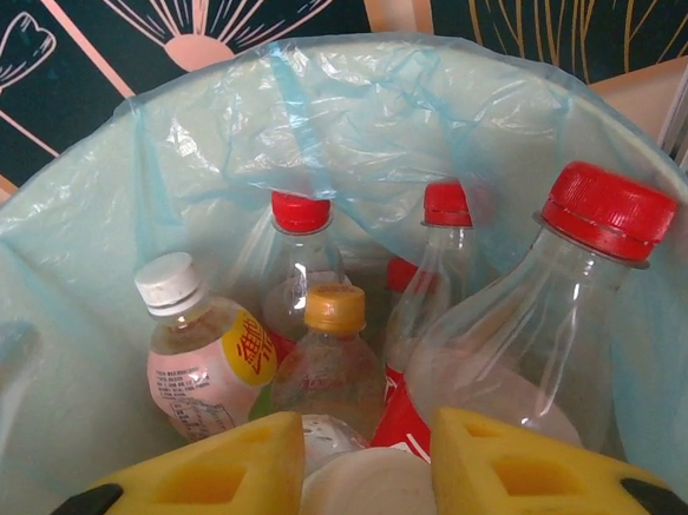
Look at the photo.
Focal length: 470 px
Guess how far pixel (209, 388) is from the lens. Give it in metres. 0.223 metres
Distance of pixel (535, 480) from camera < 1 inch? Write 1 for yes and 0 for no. 0
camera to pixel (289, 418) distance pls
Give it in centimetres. 8.5 centimetres
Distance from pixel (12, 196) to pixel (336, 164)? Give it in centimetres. 14.0 centimetres
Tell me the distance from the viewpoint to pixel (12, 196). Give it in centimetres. 19.5 centimetres
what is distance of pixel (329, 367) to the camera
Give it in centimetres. 22.3 centimetres
